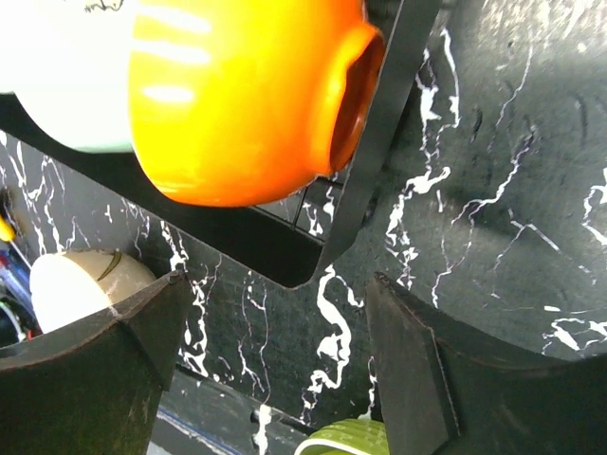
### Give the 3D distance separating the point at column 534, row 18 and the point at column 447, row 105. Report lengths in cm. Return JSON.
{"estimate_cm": 4.7}

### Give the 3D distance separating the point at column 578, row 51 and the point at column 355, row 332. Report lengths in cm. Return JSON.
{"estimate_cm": 18.5}

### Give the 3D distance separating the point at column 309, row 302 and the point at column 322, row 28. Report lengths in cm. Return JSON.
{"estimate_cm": 18.5}

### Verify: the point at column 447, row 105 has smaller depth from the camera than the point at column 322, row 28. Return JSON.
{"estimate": false}

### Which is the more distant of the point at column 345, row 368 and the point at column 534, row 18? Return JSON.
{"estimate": "point at column 345, row 368"}

